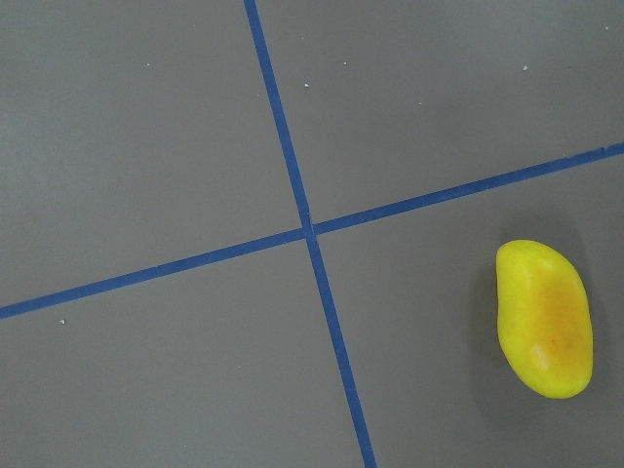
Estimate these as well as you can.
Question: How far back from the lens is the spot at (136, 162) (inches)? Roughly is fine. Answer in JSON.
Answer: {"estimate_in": 16}

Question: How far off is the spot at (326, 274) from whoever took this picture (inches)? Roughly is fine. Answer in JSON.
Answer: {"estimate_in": 16}

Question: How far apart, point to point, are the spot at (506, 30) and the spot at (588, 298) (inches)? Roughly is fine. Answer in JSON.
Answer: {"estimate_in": 10}

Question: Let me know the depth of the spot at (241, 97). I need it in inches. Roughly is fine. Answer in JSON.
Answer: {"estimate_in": 16}

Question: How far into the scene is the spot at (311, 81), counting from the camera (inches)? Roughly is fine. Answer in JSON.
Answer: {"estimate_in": 16}

